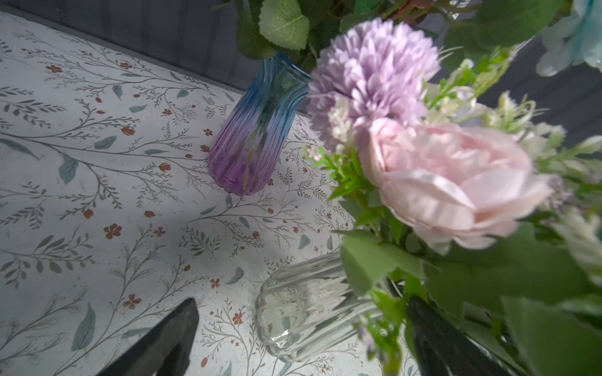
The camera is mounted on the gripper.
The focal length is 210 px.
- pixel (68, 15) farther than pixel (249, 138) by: 8.1 centimeters
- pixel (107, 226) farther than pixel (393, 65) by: 15.5 centimeters
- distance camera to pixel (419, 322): 8.1 centimeters
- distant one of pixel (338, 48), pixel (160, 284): Pixel (160, 284)
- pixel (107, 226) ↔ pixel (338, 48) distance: 30.0 centimeters
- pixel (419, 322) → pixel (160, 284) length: 26.7 centimeters
